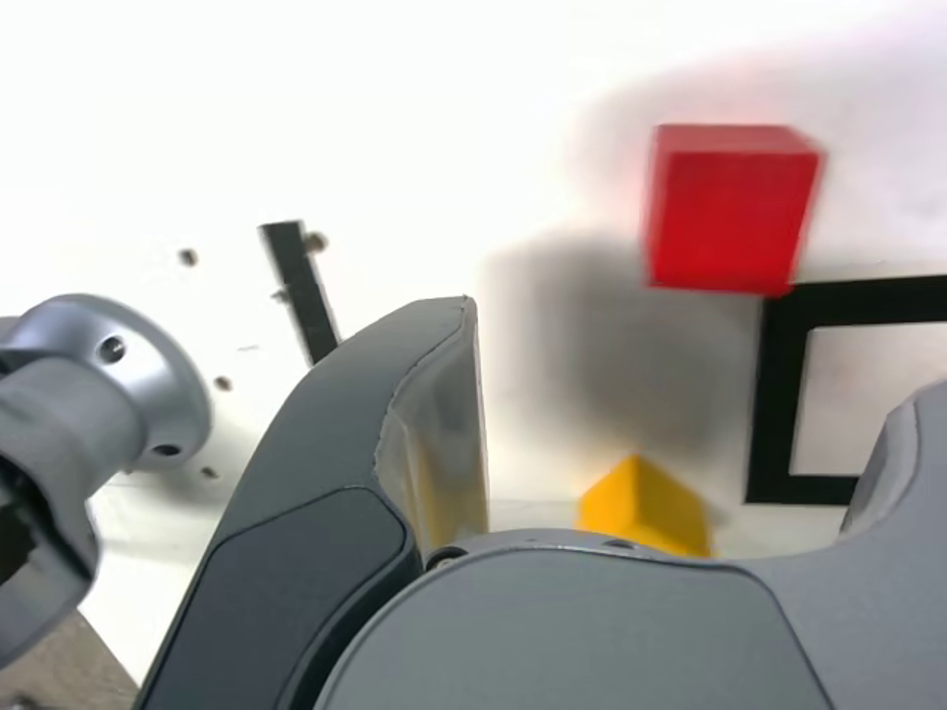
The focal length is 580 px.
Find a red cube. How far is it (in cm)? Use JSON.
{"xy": [730, 204], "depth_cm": 15.5}
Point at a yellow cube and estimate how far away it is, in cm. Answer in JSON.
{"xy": [648, 505], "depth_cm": 23.8}
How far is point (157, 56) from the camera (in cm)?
21.0
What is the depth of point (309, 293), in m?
0.249
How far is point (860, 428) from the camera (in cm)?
22.6
